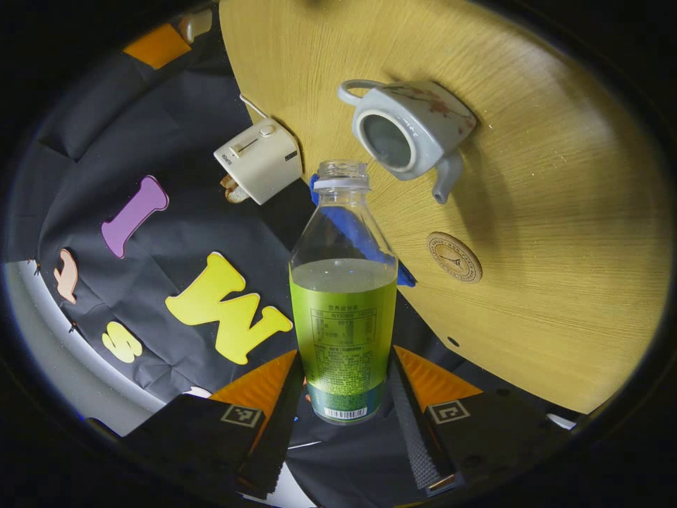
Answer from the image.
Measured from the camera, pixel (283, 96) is 28 centimeters away.
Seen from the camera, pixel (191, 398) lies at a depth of 6 centimeters.
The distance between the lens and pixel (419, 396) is 8 centimeters.
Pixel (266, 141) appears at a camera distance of 36 centimeters.
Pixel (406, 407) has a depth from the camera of 7 centimeters.
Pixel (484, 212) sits 18 centimeters from the camera.
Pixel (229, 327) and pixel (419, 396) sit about 64 centimeters from each other.
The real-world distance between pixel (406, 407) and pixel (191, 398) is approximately 9 centimeters.
